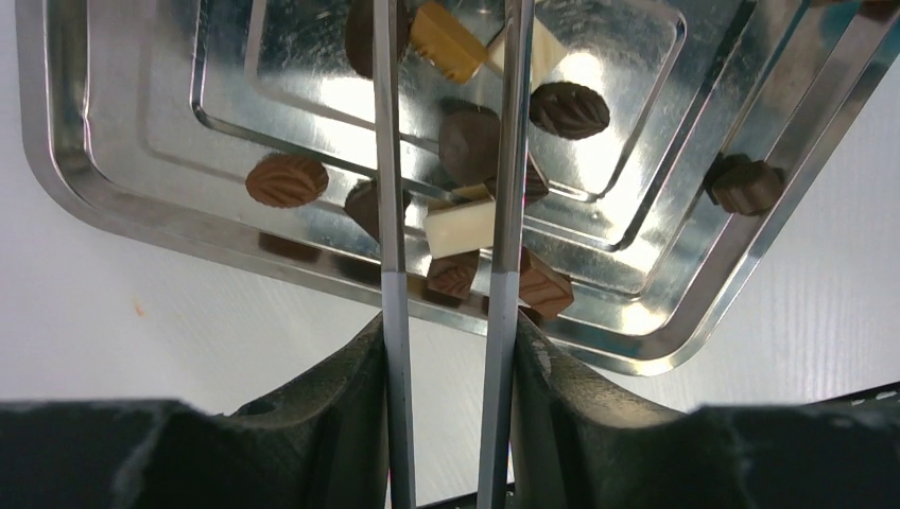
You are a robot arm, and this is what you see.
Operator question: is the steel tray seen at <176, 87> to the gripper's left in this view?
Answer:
yes
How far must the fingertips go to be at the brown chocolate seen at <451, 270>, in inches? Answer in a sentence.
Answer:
Measured from the fingertips, the brown chocolate seen at <451, 270> is 3.1 inches away.
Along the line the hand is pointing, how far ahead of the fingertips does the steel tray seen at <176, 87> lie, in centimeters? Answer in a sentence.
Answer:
Along where the gripper points, the separation between its tips and the steel tray seen at <176, 87> is 10.8 centimeters.
